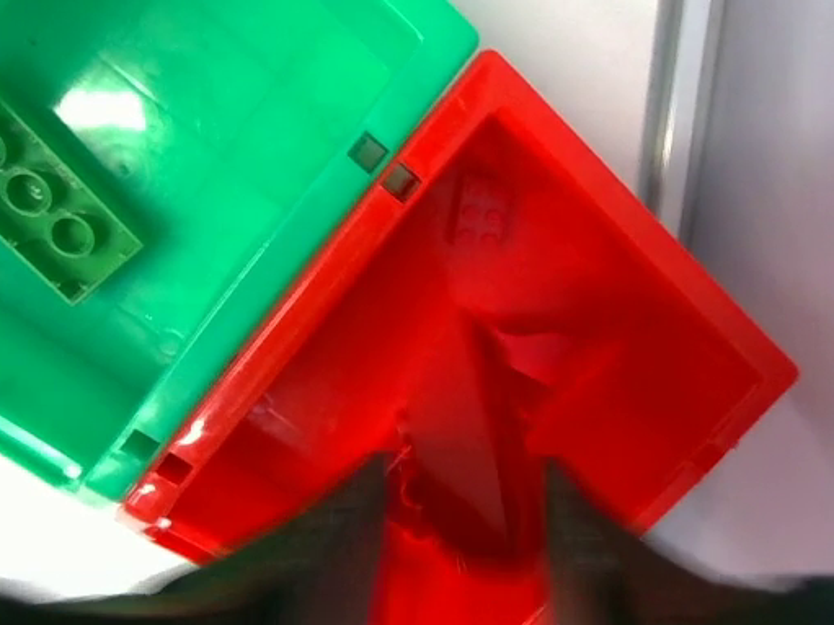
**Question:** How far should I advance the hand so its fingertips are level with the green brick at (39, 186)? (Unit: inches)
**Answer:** 4

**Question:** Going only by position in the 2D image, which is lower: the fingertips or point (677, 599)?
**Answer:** point (677, 599)

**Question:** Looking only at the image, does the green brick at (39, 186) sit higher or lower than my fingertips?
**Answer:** higher

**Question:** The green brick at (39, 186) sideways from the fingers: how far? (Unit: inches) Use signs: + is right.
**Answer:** -5

